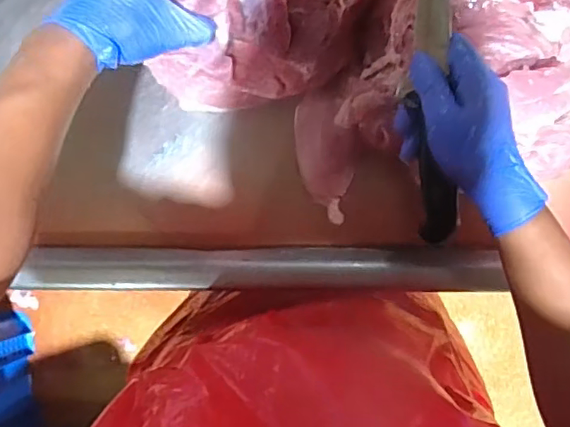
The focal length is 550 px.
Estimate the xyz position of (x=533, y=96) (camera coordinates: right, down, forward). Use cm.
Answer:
(21.1, -10.0, 45.2)

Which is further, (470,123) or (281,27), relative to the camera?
(281,27)

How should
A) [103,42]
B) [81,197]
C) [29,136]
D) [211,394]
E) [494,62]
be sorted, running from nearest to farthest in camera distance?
[211,394] < [29,136] < [103,42] < [494,62] < [81,197]

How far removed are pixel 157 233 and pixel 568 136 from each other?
0.415 metres

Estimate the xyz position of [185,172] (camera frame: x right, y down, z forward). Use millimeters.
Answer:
(-104, -44, 585)

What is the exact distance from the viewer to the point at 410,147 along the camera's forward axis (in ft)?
1.471

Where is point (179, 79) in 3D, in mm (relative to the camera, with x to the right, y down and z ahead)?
(-95, -123, 505)

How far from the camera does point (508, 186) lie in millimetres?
386

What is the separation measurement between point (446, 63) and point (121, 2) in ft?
0.813

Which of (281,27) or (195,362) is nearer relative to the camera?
(195,362)

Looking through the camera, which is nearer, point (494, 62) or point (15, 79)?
point (15, 79)

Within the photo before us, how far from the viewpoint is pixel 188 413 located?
0.291m

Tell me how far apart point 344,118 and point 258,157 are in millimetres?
126

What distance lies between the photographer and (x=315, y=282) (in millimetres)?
554

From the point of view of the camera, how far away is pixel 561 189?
0.546 m

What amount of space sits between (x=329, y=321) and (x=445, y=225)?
12.4cm

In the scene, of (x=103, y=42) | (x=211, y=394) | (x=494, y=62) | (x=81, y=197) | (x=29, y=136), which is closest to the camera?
(x=211, y=394)

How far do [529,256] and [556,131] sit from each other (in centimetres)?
15.3

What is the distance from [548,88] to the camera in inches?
17.86

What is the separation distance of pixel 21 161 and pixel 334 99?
26.6 centimetres

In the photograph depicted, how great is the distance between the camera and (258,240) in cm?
59.4

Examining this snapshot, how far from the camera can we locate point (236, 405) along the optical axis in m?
0.299

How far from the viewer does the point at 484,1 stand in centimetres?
43.1
